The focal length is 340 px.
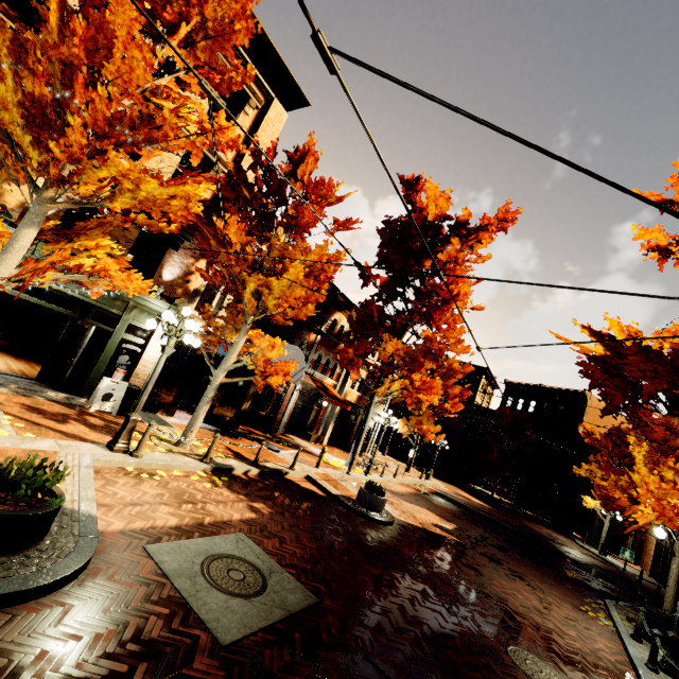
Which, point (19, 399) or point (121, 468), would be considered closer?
point (121, 468)

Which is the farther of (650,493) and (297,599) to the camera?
(650,493)

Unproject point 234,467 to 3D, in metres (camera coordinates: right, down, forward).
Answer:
(-3.13, 3.82, 10.16)

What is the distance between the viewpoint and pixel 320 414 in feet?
75.6

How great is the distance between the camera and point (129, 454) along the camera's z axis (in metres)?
7.84

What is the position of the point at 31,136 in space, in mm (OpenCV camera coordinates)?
(-5110, -3369, 5629)

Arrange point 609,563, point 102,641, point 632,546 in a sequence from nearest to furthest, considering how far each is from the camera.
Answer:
1. point 102,641
2. point 609,563
3. point 632,546

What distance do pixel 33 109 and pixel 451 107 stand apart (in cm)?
680

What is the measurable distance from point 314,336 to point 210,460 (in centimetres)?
1197

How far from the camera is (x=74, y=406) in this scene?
9.79m

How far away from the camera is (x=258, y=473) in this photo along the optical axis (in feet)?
35.7

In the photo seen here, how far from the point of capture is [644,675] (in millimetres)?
7375

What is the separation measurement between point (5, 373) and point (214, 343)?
225 inches

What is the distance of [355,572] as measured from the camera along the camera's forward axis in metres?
7.03

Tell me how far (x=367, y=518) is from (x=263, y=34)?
1699 cm

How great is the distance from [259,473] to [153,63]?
1038cm

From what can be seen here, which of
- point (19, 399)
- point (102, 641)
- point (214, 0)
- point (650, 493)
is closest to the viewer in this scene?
point (102, 641)

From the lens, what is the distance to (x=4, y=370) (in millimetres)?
10258

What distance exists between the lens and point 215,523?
21.9ft

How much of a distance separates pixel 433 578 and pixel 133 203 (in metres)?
10.9

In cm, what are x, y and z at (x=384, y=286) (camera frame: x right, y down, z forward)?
(292, -340, 2198)

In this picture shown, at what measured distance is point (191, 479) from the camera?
8.37 metres

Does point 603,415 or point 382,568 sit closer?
point 382,568
